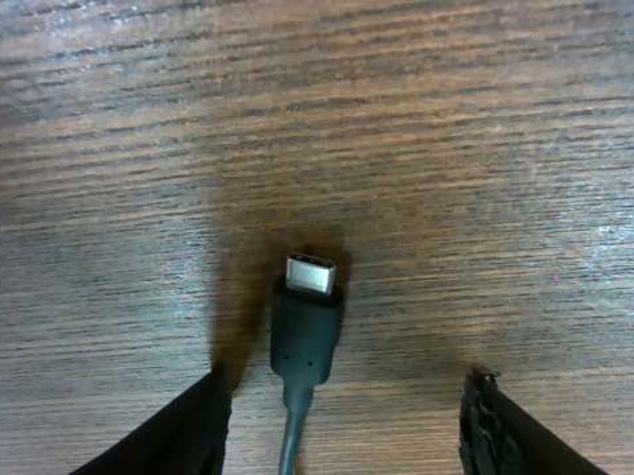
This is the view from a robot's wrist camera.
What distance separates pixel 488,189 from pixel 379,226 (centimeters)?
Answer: 1.8 cm
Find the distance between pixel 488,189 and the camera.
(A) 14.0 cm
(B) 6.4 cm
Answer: (B)
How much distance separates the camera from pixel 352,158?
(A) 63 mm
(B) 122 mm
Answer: (A)
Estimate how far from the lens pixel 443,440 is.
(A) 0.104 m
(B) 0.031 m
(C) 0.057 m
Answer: (A)
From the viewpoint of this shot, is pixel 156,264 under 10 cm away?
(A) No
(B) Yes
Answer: (B)
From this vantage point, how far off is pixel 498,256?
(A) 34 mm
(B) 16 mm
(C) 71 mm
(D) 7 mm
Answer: (C)
